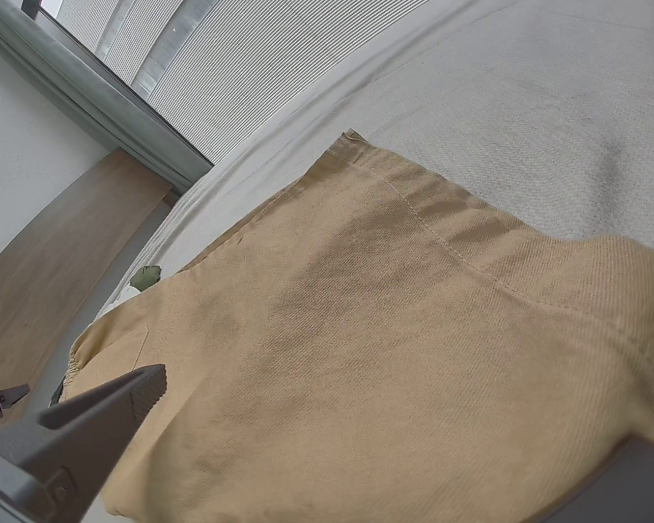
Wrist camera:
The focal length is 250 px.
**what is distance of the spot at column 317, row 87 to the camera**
22.2 inches

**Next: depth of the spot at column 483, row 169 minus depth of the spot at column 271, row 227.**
-3.4 inches

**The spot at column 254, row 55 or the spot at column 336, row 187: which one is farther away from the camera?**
The spot at column 254, row 55

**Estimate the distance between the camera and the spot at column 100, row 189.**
34.1 inches

